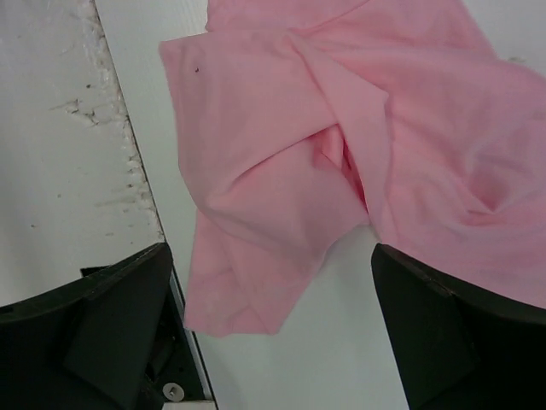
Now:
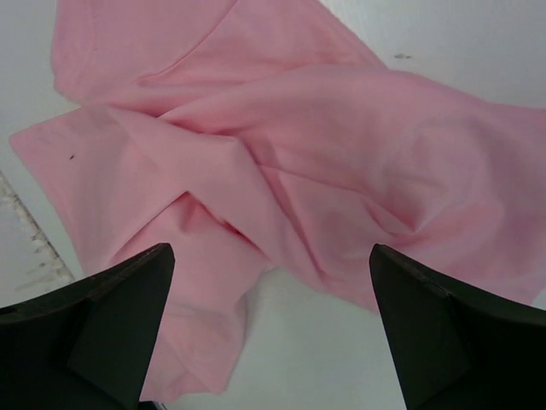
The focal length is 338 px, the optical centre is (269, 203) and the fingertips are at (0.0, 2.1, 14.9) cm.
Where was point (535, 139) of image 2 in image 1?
out of view
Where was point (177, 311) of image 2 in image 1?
[264, 243]
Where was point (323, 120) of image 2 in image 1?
[441, 95]
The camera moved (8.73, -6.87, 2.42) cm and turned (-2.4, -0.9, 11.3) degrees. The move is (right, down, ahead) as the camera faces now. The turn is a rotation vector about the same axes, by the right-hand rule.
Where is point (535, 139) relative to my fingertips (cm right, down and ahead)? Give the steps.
In image 1: out of view, so can't triangulate
Estimated depth ≈ 24.2 cm
Right of the camera ≈ 19.3 cm
Down from the camera ≈ -4.6 cm
Offset = (right, down, depth) - fingertips = (19.3, -4.6, 24.2) - (0.0, 2.1, 14.9) = (19.3, -6.7, 9.3) cm
Between the fingers? no
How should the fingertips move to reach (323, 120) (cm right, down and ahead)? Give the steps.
In image 1: (441, 95)
Lens distortion: small
Corrected for the turn = (441, 95) rotated by (2.4, 0.9, -11.3) degrees = (424, 45)
Disparity in x = 424 - 323 = 101 px
Pixels from centre = 424 - 269 = 155 px
Depth = (focal length × move right - pixels from centre × move ahead) / disparity = (338 × 8.73 - 155 × 2.42) / 101 = (2950.74 - 375.1) / 101 = 2575.64 / 101 = 25.5 cm
Right of the camera = (x - centre x) × depth / focal length = (323 - 269) × 25.5 / 338 = 4.1 cm
Down from the camera = (y - centre y) × depth / focal length = (120 - 203) × 25.5 / 338 = -6.3 cm
Offset = (right, down, depth) - fingertips = (4.1, -6.3, 25.5) - (0.0, 2.1, 14.9) = (4.1, -8.4, 10.6) cm
Between the fingers? no
